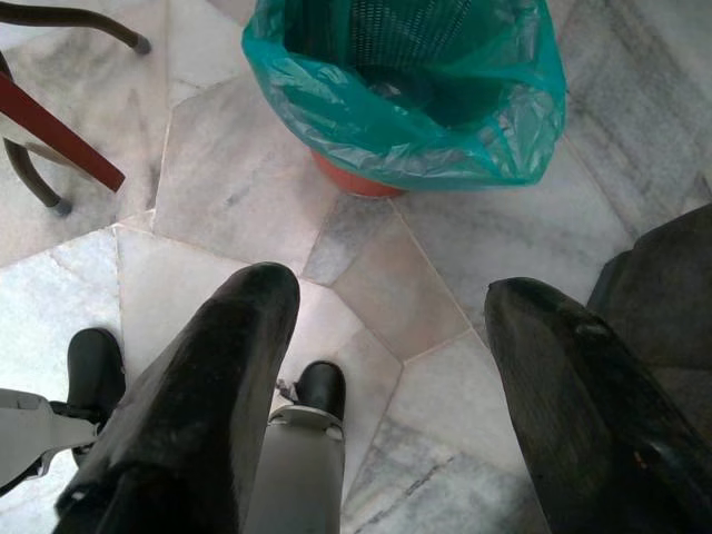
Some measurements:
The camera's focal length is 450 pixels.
Comparing the point at (35, 132) and the point at (22, 372), the more distant object is the point at (22, 372).
Out of the point at (207, 35) and the point at (248, 26), closest to the camera is the point at (248, 26).
Comparing the marble floor at (445, 279) with the point at (418, 165), the nearer to the camera is the point at (418, 165).
The point at (107, 286) is at a depth of 649 millimeters.
From the lens, the point at (243, 92) is about 688 millimeters away.
The distance from the marble floor at (445, 279) to the point at (243, 92) is 420 millimeters.
